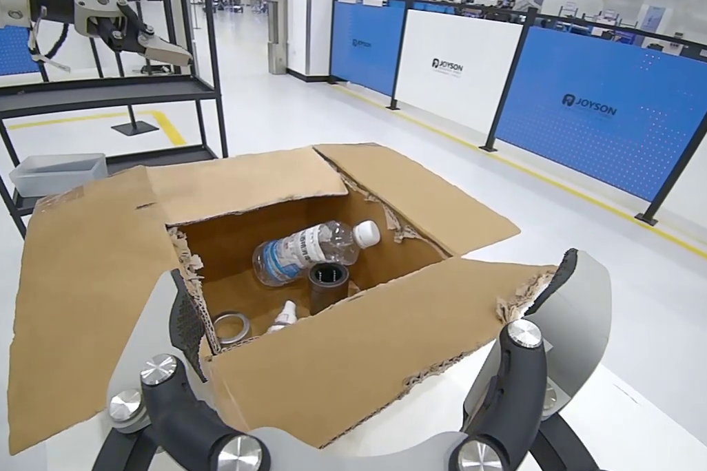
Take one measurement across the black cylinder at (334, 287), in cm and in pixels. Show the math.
Real size ≈ 4.4 cm
Edges: (311, 289), (348, 286)
Size in the image = √((348 - 311)² + (289 - 286)²) = 37 px
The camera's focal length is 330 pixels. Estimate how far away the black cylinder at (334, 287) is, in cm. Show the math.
Distance = focal length · real size / size in the image = 330 · 4.4 / 37 = 39.2 cm
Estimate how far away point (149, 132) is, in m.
2.401
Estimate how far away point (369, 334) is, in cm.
24.8
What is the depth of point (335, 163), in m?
0.477
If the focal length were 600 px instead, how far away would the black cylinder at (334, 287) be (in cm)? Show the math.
Distance = focal length · real size / size in the image = 600 · 4.4 / 37 = 71.4 cm
